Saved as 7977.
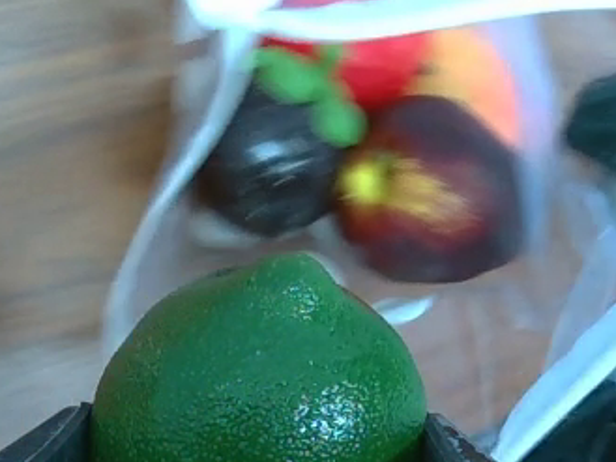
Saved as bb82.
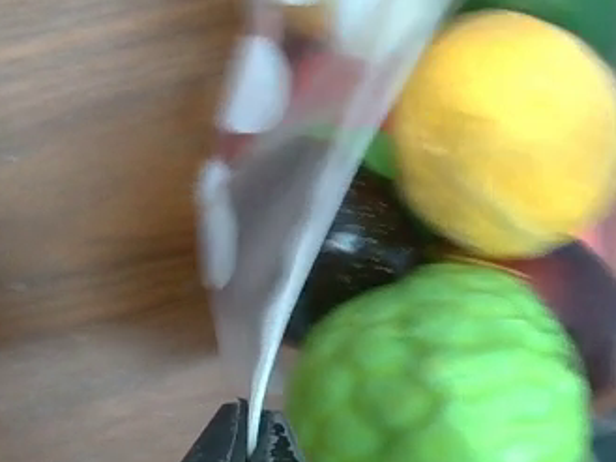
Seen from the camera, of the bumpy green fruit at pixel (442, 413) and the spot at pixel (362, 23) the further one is the spot at pixel (362, 23).
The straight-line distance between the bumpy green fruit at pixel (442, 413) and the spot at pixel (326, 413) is 1.1 inches.
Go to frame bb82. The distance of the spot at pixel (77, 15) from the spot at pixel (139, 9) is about 0.9 inches.
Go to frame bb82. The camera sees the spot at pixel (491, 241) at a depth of 7.5 inches.
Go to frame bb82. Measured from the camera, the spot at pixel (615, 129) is 7.6 inches away.
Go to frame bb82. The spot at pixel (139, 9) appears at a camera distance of 11.3 inches.
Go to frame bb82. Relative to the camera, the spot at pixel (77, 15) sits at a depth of 10.9 inches.
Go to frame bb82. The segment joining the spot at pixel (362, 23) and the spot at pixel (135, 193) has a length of 4.5 inches.
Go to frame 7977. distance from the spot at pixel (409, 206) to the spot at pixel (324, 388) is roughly 6.7 inches
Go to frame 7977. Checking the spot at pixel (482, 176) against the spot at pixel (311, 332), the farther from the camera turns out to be the spot at pixel (482, 176).
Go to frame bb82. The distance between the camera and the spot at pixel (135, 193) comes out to 11.3 inches.
